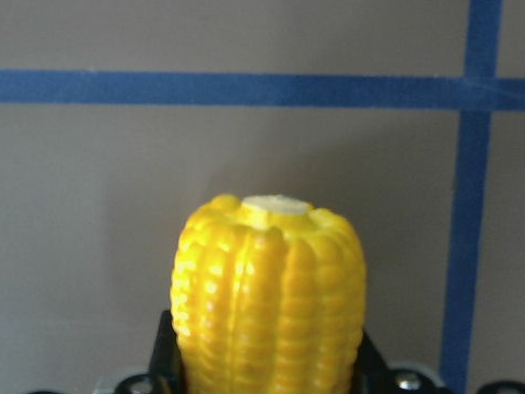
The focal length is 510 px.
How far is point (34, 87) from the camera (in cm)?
15.2
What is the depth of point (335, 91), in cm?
15.3
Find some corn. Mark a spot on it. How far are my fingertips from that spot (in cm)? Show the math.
Where the fingertips would meet: at (255, 337), depth ≈ 16.0 cm
Corn: at (268, 291), depth ≈ 11.7 cm
Ahead = object depth − fingertip depth = 11.7 − 16.0 = -4.3 cm
Right of the fingertips ≈ 0.0 cm
Down from the fingertips ≈ -2.6 cm
Distance = √(ahead² + right² + down²) = √((-4.3)² + 0.0² + (-2.6)²) = 5.0 cm
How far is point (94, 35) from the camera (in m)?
0.150
